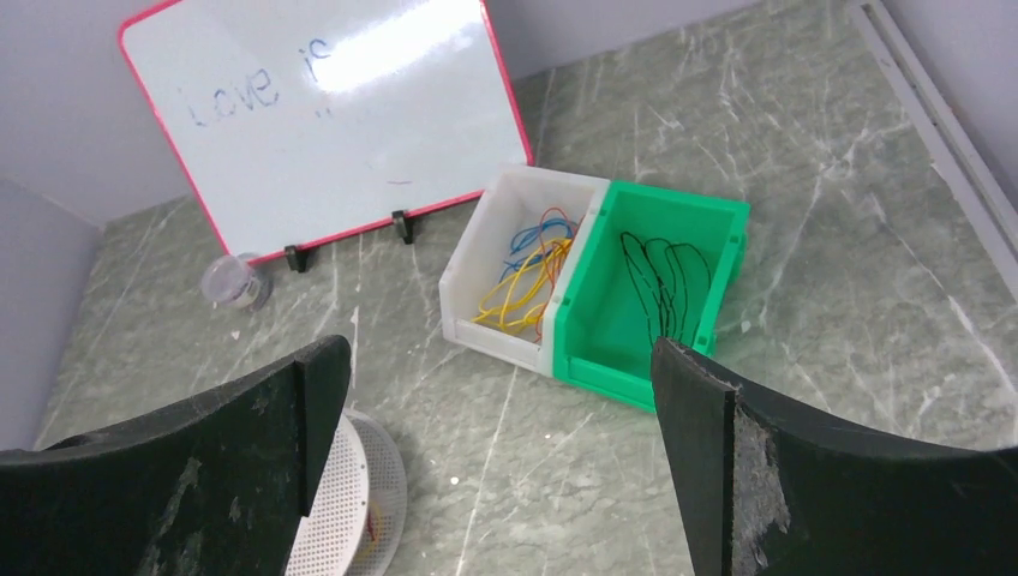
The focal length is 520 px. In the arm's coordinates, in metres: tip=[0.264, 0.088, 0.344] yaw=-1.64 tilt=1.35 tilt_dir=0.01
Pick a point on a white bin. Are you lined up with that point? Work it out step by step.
White bin: at (466, 271)
Spot straight below the gripper: (641, 480)
Error right in the image ≈ -0.141 m
Error up in the image ≈ 0.188 m
Image right, in the arm's axes = (cos(yaw), sin(yaw)) = (cos(-1.64), sin(-1.64)) = (-0.069, -0.998)
Image up, in the arm's axes = (-sin(yaw), cos(yaw)) = (0.998, -0.069)
Move = error right × image right + error up × image up = -0.141 × (-0.069, -0.998) + 0.188 × (0.998, -0.069) = (0.197, 0.128) m
New position = tip + move = (0.264, 0.088) + (0.197, 0.128) = (0.461, 0.216) m
Distance to move = √(0.197² + 0.128²) = 0.235 m
Lined up (within 0.02 m)? 0.235 ≥ 0.02, so no
